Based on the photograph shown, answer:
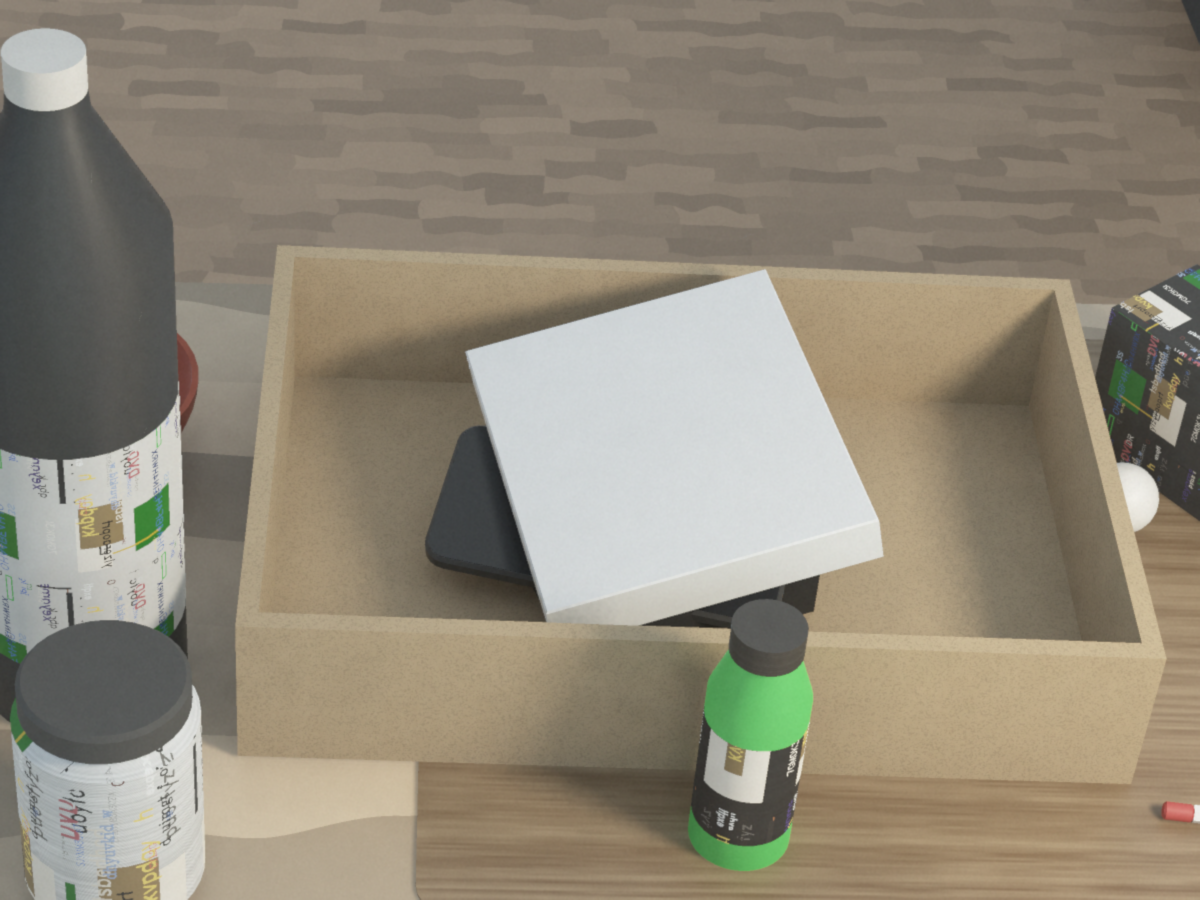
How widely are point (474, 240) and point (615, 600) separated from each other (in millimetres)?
1632

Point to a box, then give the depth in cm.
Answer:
(670, 456), 120.8 cm

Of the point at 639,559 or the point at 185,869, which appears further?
the point at 639,559

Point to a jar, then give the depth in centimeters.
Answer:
[108,765], 102.7 centimeters

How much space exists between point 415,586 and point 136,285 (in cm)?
26.3

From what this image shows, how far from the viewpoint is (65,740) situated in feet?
3.338

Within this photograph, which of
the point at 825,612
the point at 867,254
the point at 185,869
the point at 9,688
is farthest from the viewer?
the point at 867,254

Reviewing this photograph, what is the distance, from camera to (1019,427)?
1.362 metres

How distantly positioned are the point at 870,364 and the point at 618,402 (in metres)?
0.172

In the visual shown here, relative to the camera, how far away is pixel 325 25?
3.047 meters

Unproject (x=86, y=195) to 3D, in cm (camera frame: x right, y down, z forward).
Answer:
(-18.7, -9.3, 101.1)

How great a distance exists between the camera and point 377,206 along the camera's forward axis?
2793 mm

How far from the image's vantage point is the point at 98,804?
103.3cm

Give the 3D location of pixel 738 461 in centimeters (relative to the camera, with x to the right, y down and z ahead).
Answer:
(6.0, 0.5, 119.9)

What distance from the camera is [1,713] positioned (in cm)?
117.0

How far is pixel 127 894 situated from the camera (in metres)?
1.068

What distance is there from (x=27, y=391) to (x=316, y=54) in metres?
2.002

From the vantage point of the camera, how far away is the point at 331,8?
121.06 inches

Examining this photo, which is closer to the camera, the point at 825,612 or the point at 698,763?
the point at 698,763
